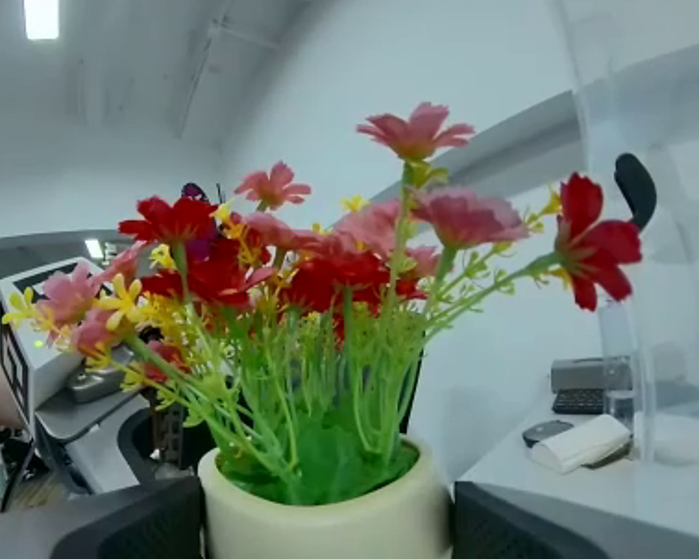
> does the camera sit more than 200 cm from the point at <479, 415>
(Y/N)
N.
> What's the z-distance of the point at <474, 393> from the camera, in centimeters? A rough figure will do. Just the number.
91
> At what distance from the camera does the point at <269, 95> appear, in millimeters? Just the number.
1884
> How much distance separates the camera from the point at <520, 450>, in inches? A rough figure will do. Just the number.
14
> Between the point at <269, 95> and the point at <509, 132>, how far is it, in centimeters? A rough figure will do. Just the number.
174
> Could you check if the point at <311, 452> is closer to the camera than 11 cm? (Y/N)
Y.
